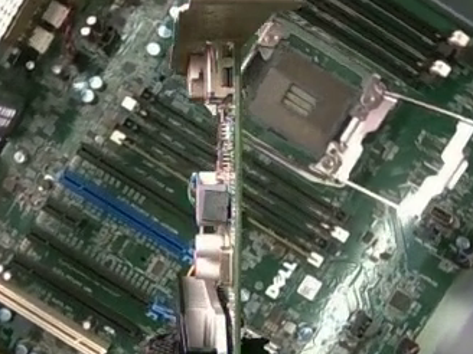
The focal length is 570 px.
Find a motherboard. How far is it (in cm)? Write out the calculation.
Position in the image: (67, 256)
Edge pixels: (20, 62), (434, 307)
Span in the image = sqrt((434 - 20)^2 + (307 - 62)^2) = 481 px
Actual span: about 29.8 cm
Depth = focal length * actual span / span in the image = 570 * 29.8 / 481 = 35.3 cm
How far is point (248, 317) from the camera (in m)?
0.357
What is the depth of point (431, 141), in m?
0.350
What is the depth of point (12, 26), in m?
0.316
